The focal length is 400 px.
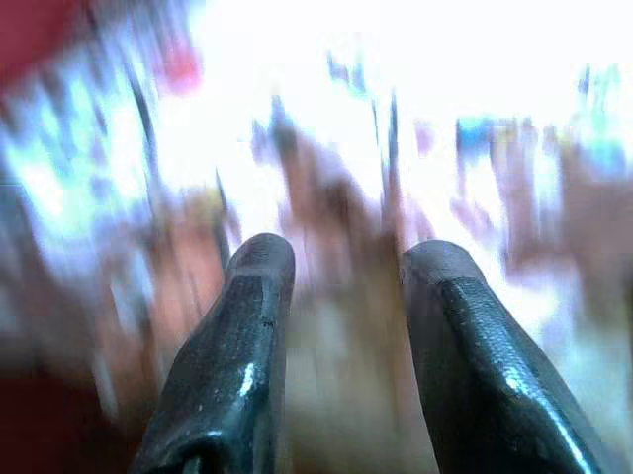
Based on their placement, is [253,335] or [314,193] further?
[314,193]

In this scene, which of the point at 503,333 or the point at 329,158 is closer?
the point at 503,333

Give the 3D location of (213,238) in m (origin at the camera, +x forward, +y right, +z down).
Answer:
(0.334, -0.089, 0.001)

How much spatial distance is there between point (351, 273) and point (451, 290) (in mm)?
266

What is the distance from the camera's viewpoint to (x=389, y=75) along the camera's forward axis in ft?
1.217

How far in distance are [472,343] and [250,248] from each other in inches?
2.07

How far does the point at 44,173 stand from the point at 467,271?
16.29 inches

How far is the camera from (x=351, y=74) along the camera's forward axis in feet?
1.229

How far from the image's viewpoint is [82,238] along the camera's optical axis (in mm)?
343

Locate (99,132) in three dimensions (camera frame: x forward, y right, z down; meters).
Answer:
(0.387, -0.216, -0.103)

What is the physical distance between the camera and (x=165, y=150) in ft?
1.205

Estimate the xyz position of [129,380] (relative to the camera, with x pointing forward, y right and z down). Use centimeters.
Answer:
(33.4, -16.1, 12.0)

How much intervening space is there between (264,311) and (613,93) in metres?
0.407

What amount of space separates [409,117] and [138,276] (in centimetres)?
26.9

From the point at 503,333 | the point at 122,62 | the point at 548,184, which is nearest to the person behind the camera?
the point at 503,333

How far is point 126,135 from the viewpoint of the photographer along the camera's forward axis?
0.382 m

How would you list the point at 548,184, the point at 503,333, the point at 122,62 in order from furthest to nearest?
1. the point at 122,62
2. the point at 548,184
3. the point at 503,333

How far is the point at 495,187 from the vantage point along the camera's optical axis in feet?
1.094

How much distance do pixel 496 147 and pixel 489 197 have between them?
4.8 centimetres

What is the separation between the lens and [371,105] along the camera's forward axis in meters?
0.356

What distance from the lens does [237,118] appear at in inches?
14.87

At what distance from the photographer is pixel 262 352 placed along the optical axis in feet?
0.197
